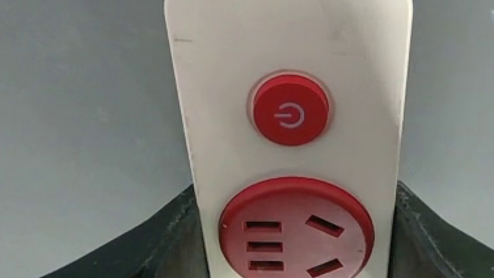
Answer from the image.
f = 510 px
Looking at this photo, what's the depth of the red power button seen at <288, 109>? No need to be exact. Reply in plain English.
Approximately 0.10m.
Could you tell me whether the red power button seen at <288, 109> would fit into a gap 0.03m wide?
yes
